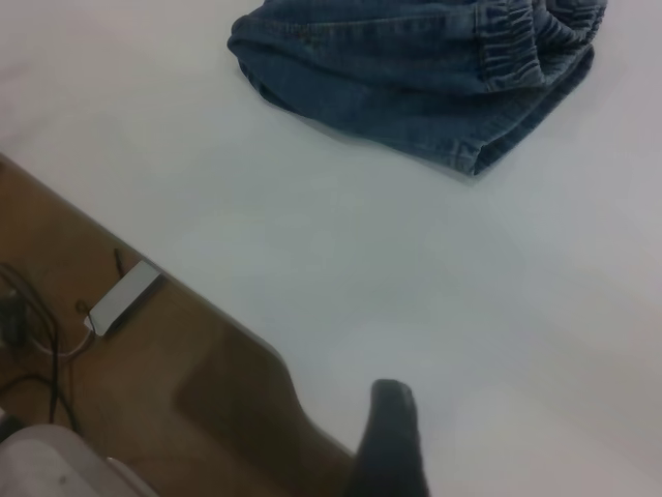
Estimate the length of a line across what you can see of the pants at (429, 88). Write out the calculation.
Actual size: about 27.8 cm
Edges: (253, 88), (575, 88)
Size in pixels = 575 - 253 = 322 px
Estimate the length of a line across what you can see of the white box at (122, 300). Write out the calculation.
Actual size: about 7.0 cm
Edges: (111, 289), (133, 311)
Size in pixels = sqrt((133 - 111)^2 + (311 - 289)^2) = 31 px
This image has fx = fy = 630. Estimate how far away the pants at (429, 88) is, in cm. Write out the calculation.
Depth = focal length * actual size / size in pixels = 630 * 27.8 / 322 = 54.4 cm
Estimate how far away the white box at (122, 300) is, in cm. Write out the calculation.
Depth = focal length * actual size / size in pixels = 630 * 7.0 / 31 = 142.3 cm
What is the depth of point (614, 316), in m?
0.438
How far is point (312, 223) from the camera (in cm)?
49.4
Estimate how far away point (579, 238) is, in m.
0.470
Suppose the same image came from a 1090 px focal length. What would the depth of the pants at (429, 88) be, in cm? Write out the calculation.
Depth = focal length * actual size / size in pixels = 1090 * 27.8 / 322 = 94.1 cm
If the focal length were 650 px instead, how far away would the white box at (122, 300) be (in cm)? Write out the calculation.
Depth = focal length * actual size / size in pixels = 650 * 7.0 / 31 = 146.8 cm
